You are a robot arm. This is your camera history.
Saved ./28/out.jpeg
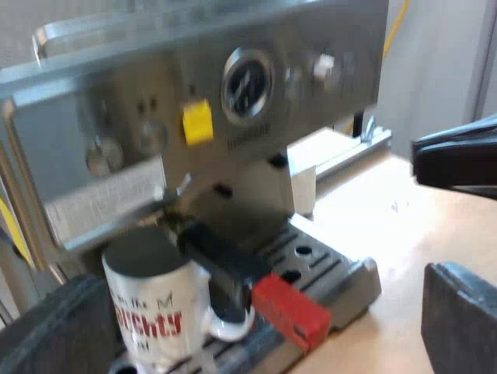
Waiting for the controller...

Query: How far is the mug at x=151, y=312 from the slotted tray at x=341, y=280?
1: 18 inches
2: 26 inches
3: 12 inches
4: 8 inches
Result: 4: 8 inches
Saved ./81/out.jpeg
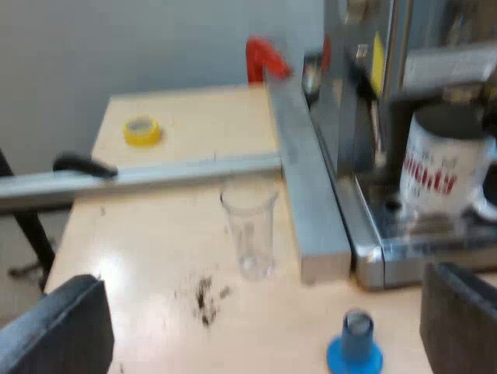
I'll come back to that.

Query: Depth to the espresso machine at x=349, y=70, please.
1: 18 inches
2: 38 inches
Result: 1: 18 inches
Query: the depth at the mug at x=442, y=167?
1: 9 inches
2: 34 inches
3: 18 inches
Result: 3: 18 inches
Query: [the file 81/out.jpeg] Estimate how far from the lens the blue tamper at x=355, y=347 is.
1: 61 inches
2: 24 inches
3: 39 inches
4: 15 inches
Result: 4: 15 inches
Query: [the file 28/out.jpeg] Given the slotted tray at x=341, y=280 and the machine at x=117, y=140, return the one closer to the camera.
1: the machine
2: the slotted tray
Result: 1: the machine
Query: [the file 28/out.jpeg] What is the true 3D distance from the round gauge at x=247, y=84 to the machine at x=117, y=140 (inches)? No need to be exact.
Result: 4 inches.
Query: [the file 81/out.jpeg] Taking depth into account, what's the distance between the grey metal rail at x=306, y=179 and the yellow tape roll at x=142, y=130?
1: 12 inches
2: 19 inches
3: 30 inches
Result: 1: 12 inches
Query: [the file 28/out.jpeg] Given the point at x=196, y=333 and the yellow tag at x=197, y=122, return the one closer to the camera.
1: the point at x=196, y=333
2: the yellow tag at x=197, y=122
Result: 2: the yellow tag at x=197, y=122
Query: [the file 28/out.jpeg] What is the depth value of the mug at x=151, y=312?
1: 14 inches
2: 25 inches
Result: 1: 14 inches
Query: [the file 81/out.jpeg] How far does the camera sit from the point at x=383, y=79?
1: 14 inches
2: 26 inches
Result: 1: 14 inches
